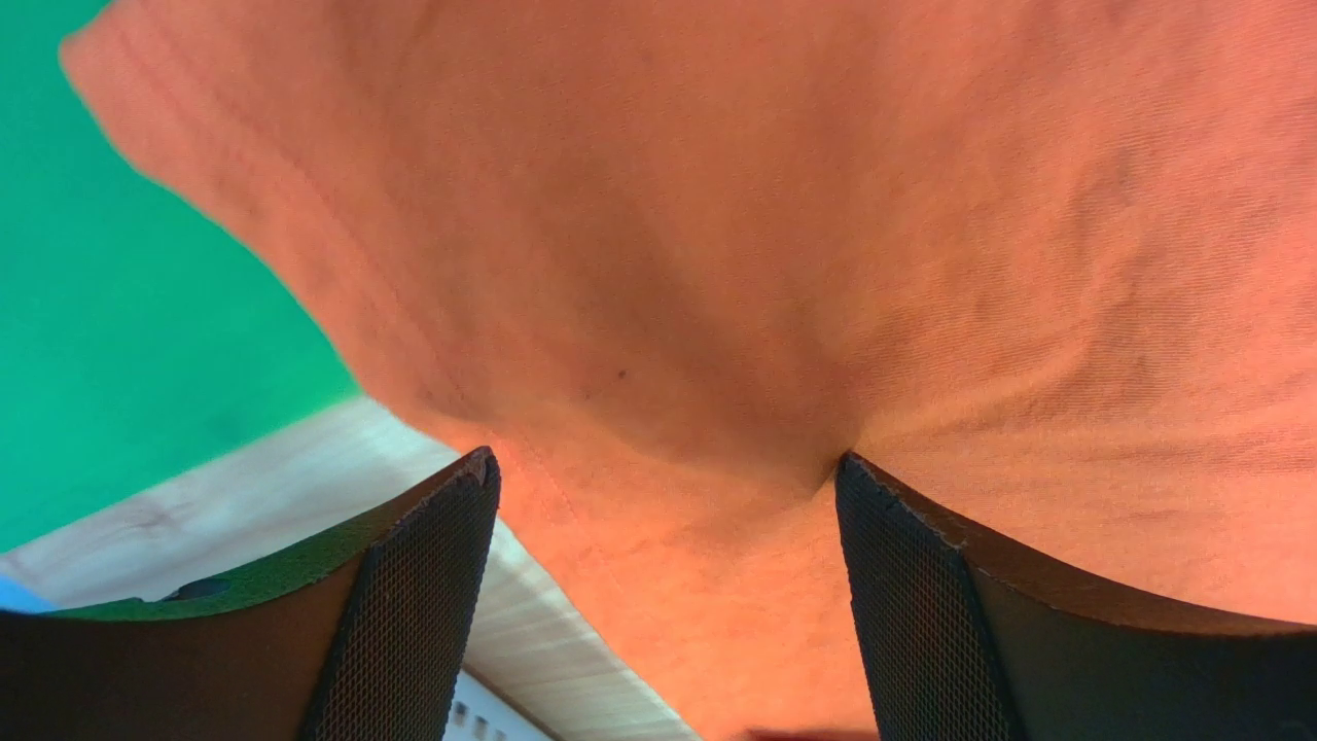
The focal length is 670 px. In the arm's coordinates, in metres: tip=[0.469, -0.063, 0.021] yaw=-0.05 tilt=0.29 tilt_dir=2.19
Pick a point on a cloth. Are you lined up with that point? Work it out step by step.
Cloth: pixel (692, 243)
Going straight down, the gripper lands at: (670, 441)
Offset right in the picture ≈ 0.003 m
Offset up in the picture ≈ 0.051 m
Picture right, in the arm's axes = (cos(yaw), sin(yaw)) = (cos(-0.05), sin(-0.05)) = (0.999, -0.050)
Picture up, in the arm's axes = (-sin(yaw), cos(yaw)) = (0.050, 0.999)
Move = offset right * picture right + offset up * picture up = 0.003 * (0.999, -0.050) + 0.051 * (0.050, 0.999) = (0.006, 0.051) m
New position = tip + move = (0.469, -0.063) + (0.006, 0.051) = (0.475, -0.012) m
Distance to move = sqrt(0.006^2 + 0.051^2) = 0.051 m
Lined up (within 0.02 m)? 0.051 >= 0.02, so no
